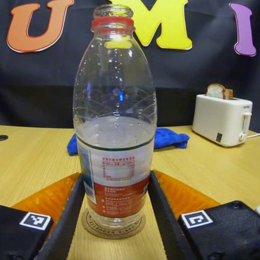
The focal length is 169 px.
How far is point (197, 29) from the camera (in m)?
0.57
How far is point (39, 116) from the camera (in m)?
0.57
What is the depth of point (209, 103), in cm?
46.8
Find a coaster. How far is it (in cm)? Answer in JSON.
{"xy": [112, 227], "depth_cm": 12.1}
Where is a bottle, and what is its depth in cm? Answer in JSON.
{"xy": [115, 123], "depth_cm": 9.4}
